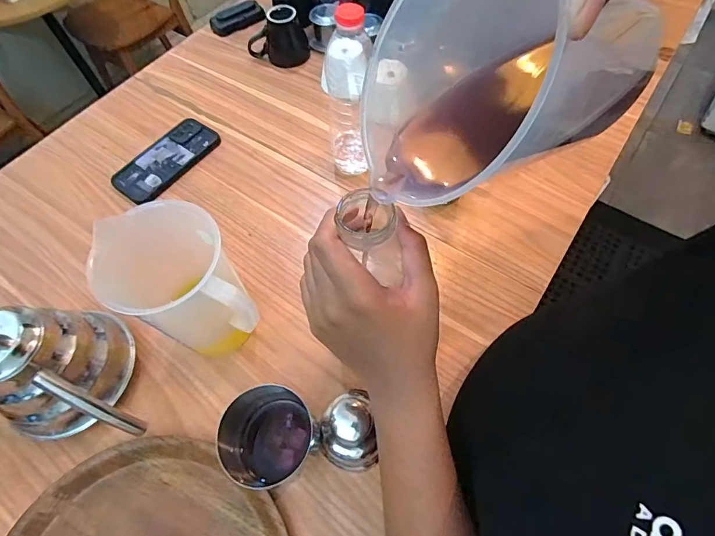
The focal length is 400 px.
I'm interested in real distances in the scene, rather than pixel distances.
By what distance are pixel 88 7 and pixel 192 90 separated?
164.8 centimetres

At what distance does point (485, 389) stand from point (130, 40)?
2.142 m

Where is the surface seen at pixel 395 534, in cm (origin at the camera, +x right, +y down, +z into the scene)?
(2.9, 20.0, 30.1)

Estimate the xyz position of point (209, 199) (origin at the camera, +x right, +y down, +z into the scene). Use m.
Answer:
(-0.221, -0.103, 0.600)

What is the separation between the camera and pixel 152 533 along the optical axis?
1.289 feet

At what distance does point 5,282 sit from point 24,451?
0.232 m

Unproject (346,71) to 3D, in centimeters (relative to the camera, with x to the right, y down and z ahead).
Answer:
(-1.7, -31.2, 63.6)

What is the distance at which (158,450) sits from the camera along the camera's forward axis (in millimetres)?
424

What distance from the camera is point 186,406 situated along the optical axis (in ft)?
1.493

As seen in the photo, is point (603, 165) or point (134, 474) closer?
point (134, 474)

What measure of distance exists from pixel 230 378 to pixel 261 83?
52.5 cm

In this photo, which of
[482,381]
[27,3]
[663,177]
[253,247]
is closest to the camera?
[482,381]

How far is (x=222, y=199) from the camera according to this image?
1.962 ft

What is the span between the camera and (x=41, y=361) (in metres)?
0.395

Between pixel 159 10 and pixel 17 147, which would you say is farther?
pixel 159 10

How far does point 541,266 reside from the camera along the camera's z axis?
52.0cm

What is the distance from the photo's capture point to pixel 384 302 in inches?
10.63

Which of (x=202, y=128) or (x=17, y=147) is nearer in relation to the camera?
(x=202, y=128)

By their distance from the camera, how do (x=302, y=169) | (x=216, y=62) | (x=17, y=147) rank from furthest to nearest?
(x=17, y=147) → (x=216, y=62) → (x=302, y=169)

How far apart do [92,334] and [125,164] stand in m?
0.311

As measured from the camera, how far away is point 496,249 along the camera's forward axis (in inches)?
21.18

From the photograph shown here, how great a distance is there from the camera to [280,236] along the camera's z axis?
561 millimetres

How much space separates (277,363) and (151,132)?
46.5 centimetres
